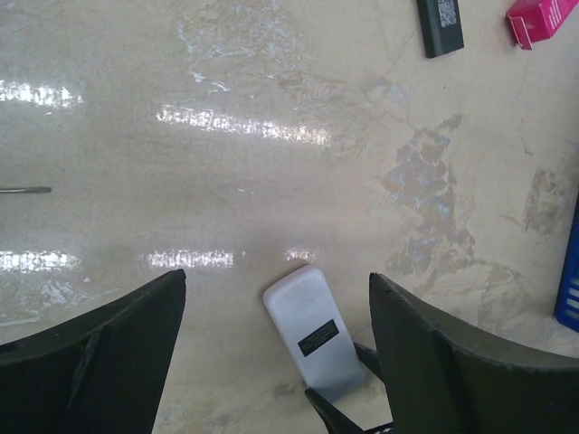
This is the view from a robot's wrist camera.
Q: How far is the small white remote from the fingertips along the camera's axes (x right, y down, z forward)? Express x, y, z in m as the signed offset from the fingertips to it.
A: (0.013, 0.044, 0.140)
